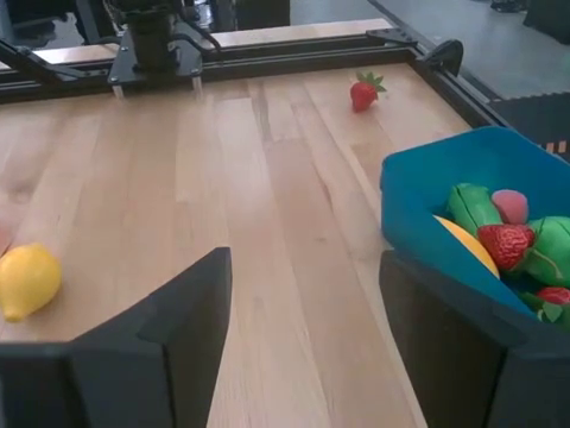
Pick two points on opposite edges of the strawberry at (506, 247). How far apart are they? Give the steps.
True span: about 3.0 cm
Endpoints: (506, 225), (506, 269)
Apparent span = 269 - 225 = 44 px
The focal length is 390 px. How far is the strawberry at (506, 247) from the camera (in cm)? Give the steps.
Distance from the camera = focal length * true span / apparent span = 390 * 3.0 / 44 = 26.6 cm
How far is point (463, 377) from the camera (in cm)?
7.1
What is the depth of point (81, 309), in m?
0.286
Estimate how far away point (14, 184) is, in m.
0.397
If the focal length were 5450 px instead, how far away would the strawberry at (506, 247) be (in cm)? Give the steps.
Distance from the camera = focal length * true span / apparent span = 5450 * 3.0 / 44 = 371.6 cm
